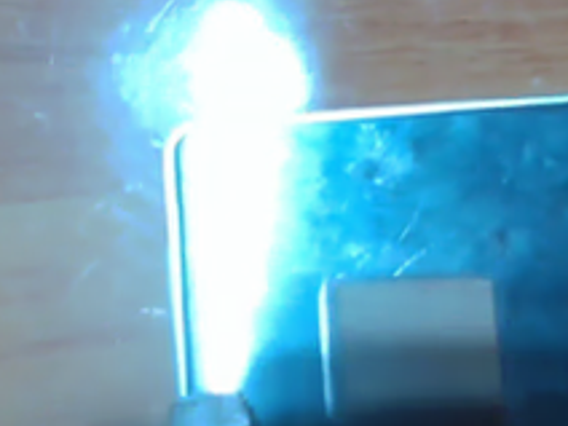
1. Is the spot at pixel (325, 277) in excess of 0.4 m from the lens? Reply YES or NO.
NO
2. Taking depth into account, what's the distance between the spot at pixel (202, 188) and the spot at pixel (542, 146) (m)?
about 0.075 m
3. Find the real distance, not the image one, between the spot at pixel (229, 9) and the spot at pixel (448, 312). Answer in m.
about 0.086 m
